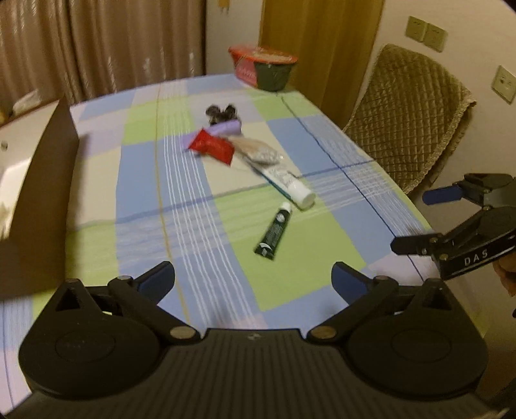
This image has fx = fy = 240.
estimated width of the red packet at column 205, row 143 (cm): 3.2
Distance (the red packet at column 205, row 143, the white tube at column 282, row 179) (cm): 13.7
